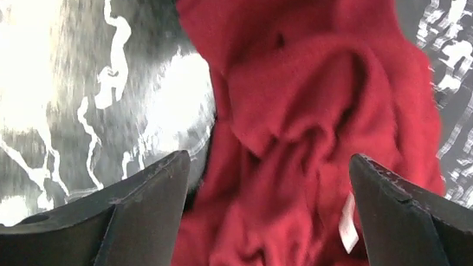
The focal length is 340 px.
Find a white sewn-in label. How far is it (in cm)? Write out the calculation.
Location: (348, 234)
Edges: (345, 202), (350, 251)
Span in the image = √((350 - 345)² + (251 - 202)²) = 49 px
True span ≈ 3.9 cm
Depth = focal length × true span / span in the image = 340 × 3.9 / 49 = 27.1 cm
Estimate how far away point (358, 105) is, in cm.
18.2
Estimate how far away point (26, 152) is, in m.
0.19
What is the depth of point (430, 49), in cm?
25.4
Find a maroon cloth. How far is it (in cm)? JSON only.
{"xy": [320, 80], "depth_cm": 18.1}
